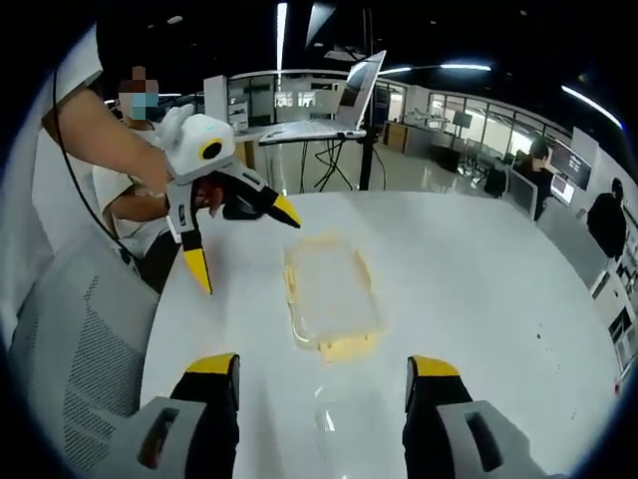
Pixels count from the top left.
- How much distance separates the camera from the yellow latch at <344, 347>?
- The depth is 21.3 cm.
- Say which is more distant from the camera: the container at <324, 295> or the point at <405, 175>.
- The point at <405, 175>.
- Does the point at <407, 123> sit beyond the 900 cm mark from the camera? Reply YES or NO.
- NO
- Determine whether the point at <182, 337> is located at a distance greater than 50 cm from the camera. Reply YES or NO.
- NO
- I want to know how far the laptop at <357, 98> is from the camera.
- About 45.2 cm.
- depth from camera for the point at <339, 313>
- That's 24.8 cm.
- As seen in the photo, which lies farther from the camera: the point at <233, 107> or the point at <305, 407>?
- That's the point at <233, 107>.
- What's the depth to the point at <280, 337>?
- Approximately 22.1 cm.
